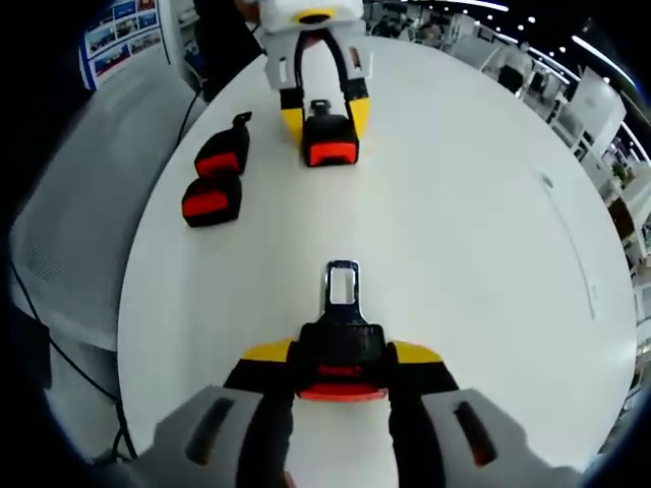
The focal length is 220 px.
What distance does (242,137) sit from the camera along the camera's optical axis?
188mm

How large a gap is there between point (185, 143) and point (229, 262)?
237 mm

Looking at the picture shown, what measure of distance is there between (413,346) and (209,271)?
0.497ft

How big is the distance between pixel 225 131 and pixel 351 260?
0.203 metres

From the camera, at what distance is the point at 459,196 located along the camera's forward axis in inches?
7.29

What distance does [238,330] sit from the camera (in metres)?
0.129

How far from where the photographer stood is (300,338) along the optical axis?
0.114 metres

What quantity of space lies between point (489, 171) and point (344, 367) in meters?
0.278

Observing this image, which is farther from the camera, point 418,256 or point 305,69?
point 305,69

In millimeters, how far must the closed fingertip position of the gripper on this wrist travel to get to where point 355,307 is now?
28

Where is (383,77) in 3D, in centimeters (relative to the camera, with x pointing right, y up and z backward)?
(11.3, 37.6, -35.2)

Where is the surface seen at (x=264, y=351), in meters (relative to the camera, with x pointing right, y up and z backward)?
(-0.032, -0.048, -0.089)

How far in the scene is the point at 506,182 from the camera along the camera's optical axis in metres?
0.203

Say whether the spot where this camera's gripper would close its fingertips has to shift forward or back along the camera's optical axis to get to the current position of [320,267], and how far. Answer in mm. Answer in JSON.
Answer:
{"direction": "forward", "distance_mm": 26}

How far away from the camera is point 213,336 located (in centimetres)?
12.6

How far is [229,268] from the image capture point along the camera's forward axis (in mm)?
150

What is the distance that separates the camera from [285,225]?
0.551 ft

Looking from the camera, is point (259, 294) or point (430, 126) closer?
point (259, 294)

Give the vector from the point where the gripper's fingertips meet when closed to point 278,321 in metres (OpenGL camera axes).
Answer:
(-0.040, 0.013, -0.008)

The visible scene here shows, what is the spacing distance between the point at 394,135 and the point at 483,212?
13.8 centimetres

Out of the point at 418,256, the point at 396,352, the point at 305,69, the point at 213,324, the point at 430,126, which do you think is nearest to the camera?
the point at 396,352

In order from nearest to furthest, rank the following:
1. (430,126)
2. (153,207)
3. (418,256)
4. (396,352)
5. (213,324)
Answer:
(396,352), (213,324), (418,256), (153,207), (430,126)

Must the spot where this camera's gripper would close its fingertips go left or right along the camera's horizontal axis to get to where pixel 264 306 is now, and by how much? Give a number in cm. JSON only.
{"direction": "left", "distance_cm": 5.0}

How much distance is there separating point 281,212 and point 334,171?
6.6 cm

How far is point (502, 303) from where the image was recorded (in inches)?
5.31

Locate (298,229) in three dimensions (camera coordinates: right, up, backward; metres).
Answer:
(-0.027, 0.015, -0.166)
